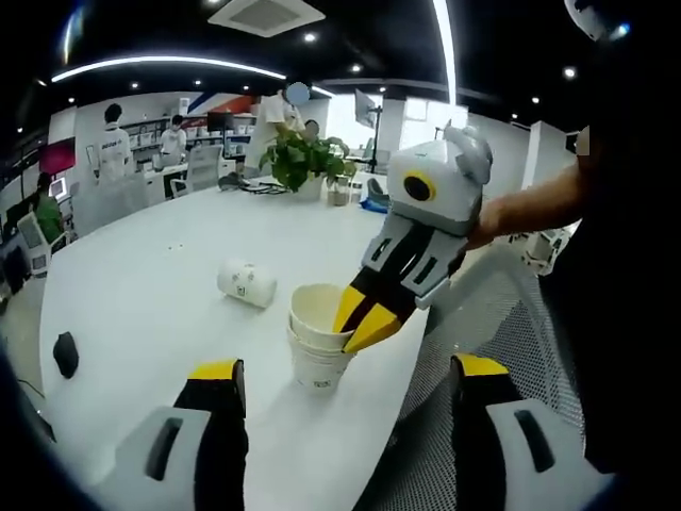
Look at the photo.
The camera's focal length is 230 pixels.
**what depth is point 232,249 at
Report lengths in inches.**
19.8 in

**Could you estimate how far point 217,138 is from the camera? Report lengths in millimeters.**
4152 mm

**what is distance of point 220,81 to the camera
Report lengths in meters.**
3.544 m

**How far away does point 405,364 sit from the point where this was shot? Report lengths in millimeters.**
275 mm

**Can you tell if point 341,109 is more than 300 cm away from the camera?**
yep

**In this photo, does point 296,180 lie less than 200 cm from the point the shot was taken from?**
yep

